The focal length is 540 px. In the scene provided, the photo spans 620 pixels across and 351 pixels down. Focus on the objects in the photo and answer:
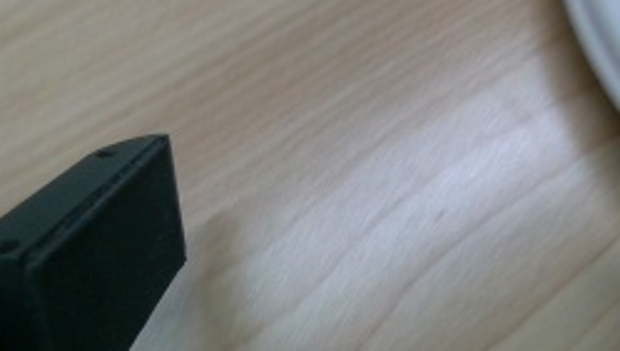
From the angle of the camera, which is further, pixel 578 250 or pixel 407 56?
pixel 407 56

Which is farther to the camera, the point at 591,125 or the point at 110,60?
the point at 110,60

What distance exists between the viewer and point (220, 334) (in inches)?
4.34

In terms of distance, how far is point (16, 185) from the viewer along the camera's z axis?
128mm

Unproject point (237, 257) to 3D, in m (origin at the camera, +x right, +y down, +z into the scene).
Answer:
(-0.014, 0.017, 0.115)

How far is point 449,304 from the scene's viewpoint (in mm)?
105

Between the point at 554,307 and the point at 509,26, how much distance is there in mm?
67

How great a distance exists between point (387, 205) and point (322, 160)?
0.058ft

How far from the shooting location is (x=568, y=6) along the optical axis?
119mm

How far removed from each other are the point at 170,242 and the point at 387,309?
1.71 inches

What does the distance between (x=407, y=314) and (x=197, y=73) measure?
73mm

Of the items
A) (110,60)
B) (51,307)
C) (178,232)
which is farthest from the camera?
(110,60)

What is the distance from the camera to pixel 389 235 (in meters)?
0.11

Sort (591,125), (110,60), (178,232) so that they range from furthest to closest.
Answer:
(110,60)
(591,125)
(178,232)

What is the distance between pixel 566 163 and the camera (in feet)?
0.36

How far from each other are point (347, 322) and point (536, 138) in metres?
0.06

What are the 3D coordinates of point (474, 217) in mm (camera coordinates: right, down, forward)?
(35, 9, 110)

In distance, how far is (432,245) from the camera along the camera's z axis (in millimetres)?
110

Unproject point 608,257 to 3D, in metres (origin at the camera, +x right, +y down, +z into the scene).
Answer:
(0.061, 0.017, 0.103)

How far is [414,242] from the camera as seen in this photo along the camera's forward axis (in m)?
0.11

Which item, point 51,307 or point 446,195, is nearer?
point 51,307

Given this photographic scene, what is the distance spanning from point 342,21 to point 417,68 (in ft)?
0.07

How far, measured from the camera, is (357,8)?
132mm
